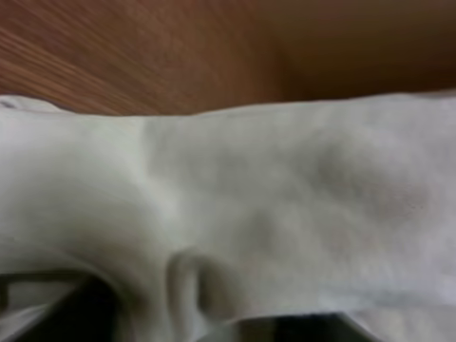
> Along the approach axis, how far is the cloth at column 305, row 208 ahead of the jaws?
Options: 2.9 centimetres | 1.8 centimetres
2.9 centimetres
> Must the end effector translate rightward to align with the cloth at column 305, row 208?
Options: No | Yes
Yes
